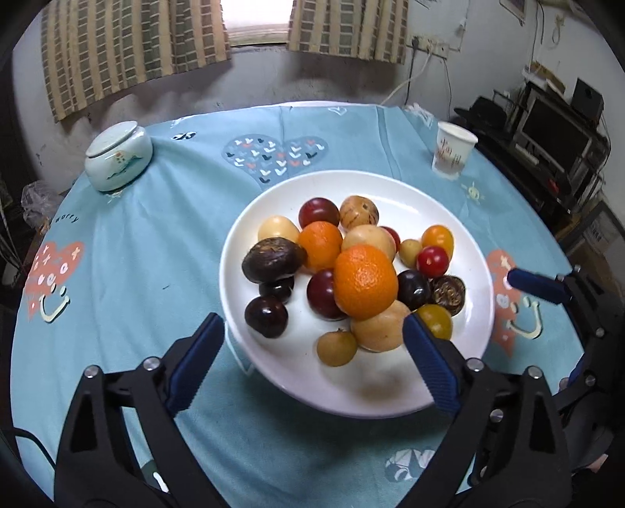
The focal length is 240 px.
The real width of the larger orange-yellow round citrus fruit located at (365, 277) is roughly 4 cm.
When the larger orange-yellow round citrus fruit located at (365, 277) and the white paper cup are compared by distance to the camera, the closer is the larger orange-yellow round citrus fruit.
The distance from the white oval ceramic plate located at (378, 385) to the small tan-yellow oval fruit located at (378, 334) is 4 cm.
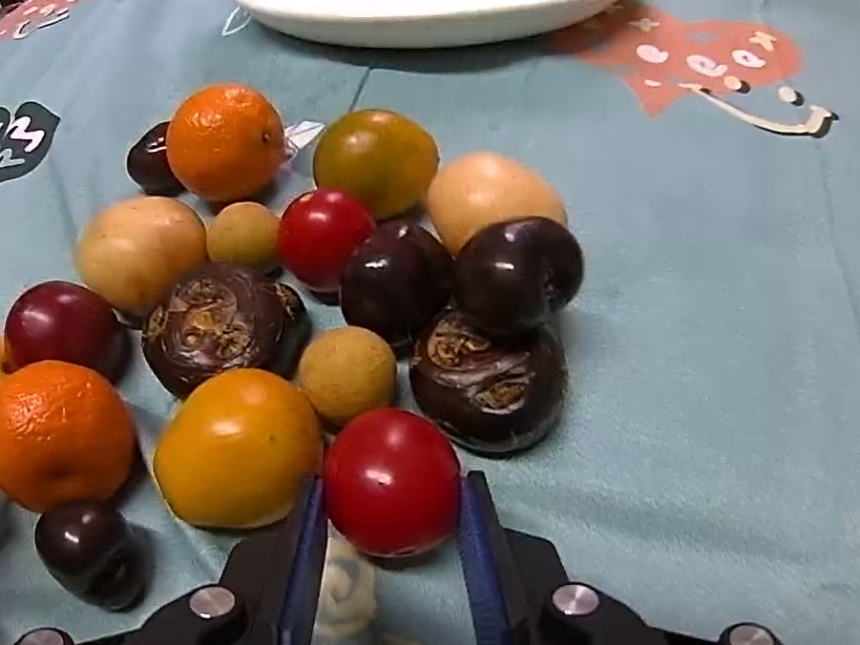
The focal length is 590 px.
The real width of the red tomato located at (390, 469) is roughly 3 cm.
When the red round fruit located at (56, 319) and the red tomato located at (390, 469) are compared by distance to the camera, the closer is the red tomato.
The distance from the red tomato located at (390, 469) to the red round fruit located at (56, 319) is 12 cm.
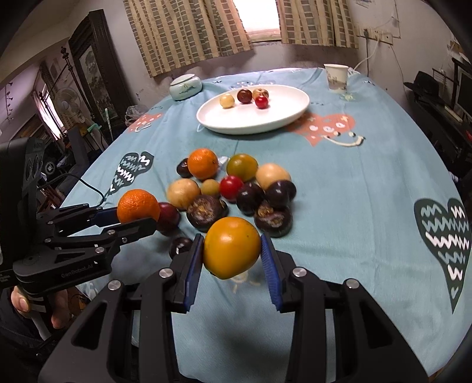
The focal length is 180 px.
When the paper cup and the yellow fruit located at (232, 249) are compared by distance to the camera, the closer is the yellow fruit.
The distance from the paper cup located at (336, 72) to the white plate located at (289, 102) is 18 cm.
